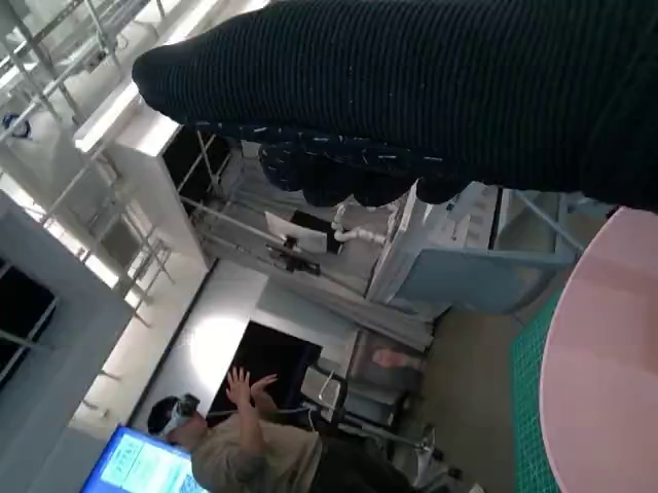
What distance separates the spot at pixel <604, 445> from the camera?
about 9.6 inches

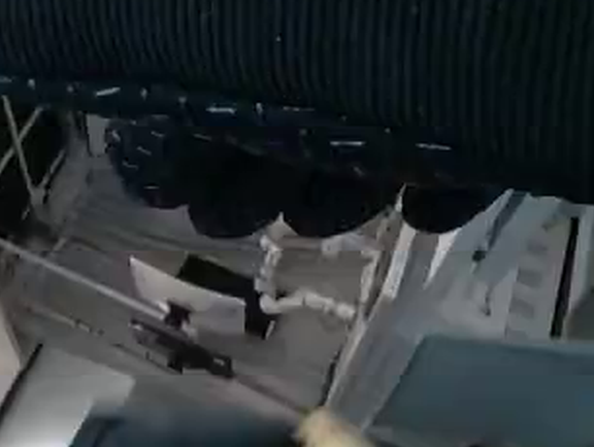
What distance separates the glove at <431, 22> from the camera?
about 3.0 inches

